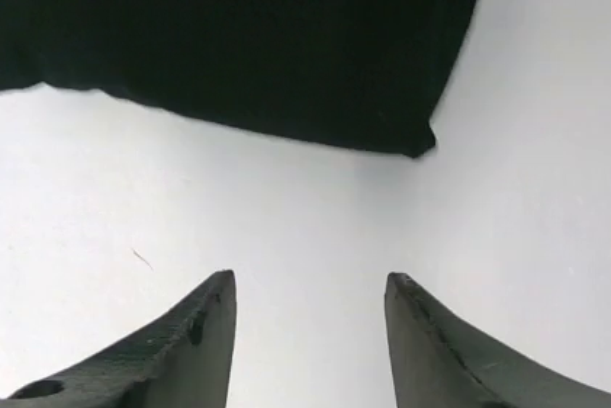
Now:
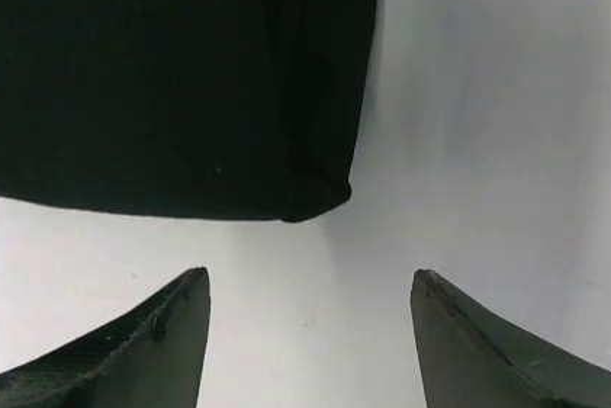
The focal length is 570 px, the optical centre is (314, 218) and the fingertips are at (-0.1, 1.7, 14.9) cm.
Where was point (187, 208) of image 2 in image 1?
[329, 137]
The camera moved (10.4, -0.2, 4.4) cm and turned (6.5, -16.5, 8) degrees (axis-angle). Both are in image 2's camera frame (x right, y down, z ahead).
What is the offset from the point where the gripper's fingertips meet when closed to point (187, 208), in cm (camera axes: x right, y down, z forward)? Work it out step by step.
Match in image 1: (329, 137)
Lens distortion: small
Corrected for the turn = (329, 137) rotated by (-6.5, 16.5, -8) degrees = (490, 187)
Parallax in x = 490 - 187 = 303 px
Pixels from centre = 490 - 314 = 176 px
Depth = (focal length * move right - pixels from centre * move ahead) / parallax = (570 * 10.4 - 176 * 4.4) / 303 = (5928 - 774.4) / 303 = 5153.6 / 303 = 17.0 cm
Right of the camera = (x - centre x) * depth / focal length = (187 - 314) * 17.0 / 570 = -3.8 cm
Down from the camera = (y - centre y) * depth / focal length = (208 - 218) * 17.0 / 570 = -0.3 cm
Offset = (right, down, depth) - fingertips = (-3.8, -0.3, 17.0) - (-0.1, 1.7, 14.9) = (-3.7, -2.0, 2.1) cm
Between the fingers? no
